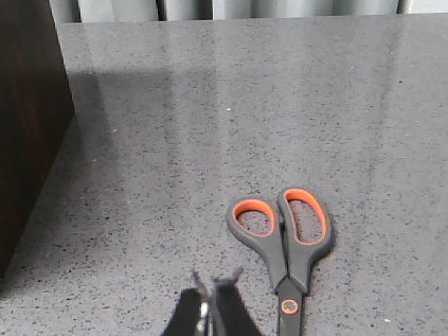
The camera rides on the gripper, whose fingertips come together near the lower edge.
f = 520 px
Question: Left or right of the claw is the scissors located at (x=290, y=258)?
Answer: right

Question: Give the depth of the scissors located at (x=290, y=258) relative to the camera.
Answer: ~356 millimetres

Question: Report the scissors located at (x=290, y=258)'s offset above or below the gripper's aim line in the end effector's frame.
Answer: down by 102 millimetres

